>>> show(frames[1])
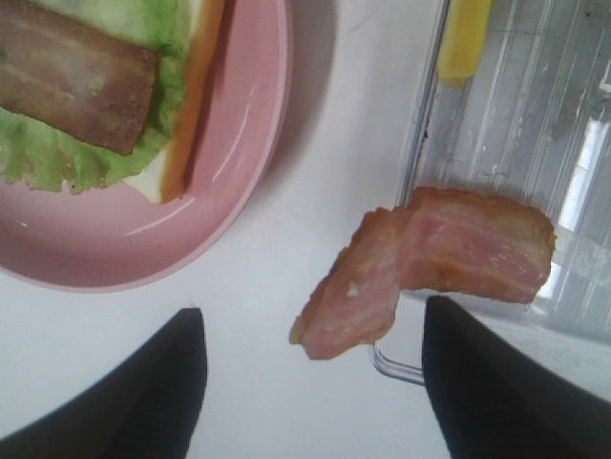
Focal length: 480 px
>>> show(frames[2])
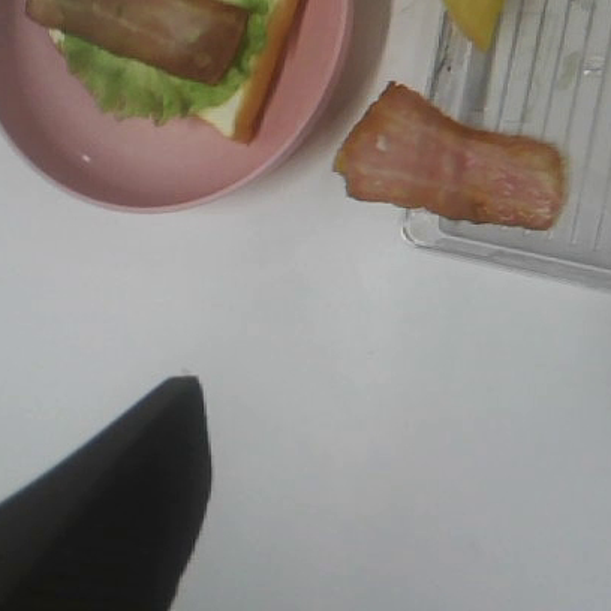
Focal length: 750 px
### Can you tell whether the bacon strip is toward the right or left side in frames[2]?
Right

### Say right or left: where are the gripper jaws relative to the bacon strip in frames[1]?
Right

